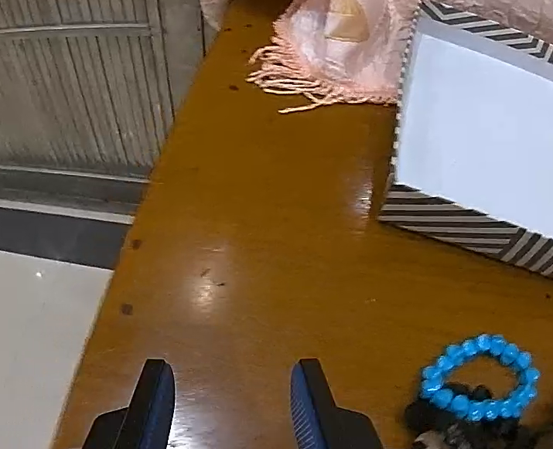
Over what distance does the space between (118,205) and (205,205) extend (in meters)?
1.023

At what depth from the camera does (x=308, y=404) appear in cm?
10.1

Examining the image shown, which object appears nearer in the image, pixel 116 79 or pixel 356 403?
pixel 356 403

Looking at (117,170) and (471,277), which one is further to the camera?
(117,170)

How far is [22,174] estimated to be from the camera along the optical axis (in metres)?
1.165

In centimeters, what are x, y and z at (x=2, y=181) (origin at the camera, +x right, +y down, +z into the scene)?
(-77.8, -13.4, 119.4)

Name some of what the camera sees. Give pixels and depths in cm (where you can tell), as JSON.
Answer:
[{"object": "blue bead bracelet", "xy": [480, 379]}, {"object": "brown table", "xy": [271, 212], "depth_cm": 28.0}]

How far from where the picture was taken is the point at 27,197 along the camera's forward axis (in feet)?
4.074

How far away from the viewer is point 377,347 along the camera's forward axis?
0.769 feet

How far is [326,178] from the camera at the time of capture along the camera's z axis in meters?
0.298

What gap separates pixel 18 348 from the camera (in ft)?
3.310

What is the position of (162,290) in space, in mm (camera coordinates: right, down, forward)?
(-61, 35, 246)

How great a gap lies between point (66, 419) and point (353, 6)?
330 mm

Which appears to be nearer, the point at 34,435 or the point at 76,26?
the point at 76,26

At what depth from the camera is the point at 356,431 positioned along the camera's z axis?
89 millimetres

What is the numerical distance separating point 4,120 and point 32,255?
1.232ft

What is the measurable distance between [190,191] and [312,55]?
0.497ft

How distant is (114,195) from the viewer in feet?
3.934
